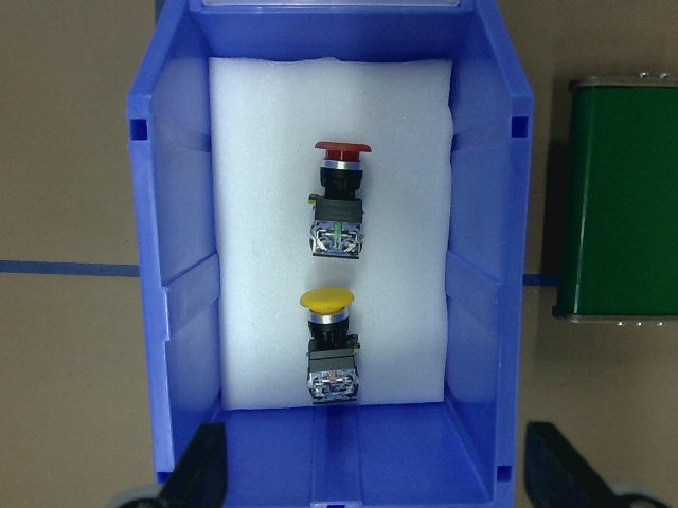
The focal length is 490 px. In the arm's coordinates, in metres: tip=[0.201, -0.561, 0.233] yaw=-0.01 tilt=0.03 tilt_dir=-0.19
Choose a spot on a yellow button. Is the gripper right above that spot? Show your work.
Yellow button: at (323, 301)
Where the gripper would land: (353, 299)
Gap right in the image ≈ -0.021 m
Gap up in the image ≈ 0.005 m
Image right, in the arm's axes = (cos(yaw), sin(yaw)) = (cos(-0.01), sin(-0.01)) = (1.000, -0.010)
Image up, in the arm's axes = (-sin(yaw), cos(yaw)) = (0.010, 1.000)
Move = gap right × image right + gap up × image up = -0.021 × (1.000, -0.010) + 0.005 × (0.010, 1.000) = (-0.021, 0.005) m
New position = tip + move = (0.201, -0.561) + (-0.021, 0.005) = (0.180, -0.556) m
Length of the move = √((-0.021)² + 0.005²) = 0.022 m
Lined up (within 0.02 m)? 0.022 ≥ 0.02, so no
